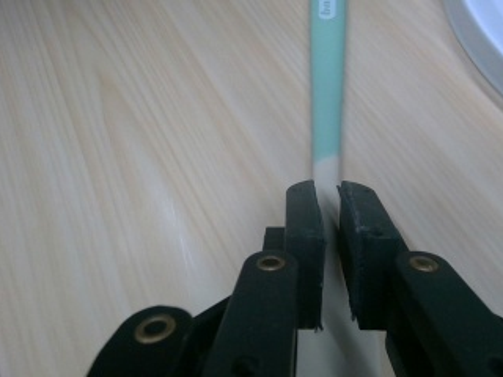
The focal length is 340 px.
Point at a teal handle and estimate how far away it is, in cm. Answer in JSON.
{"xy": [323, 25], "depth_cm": 14.4}
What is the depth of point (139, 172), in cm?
12.7
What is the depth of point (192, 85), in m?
0.140
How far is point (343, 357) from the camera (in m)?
0.091
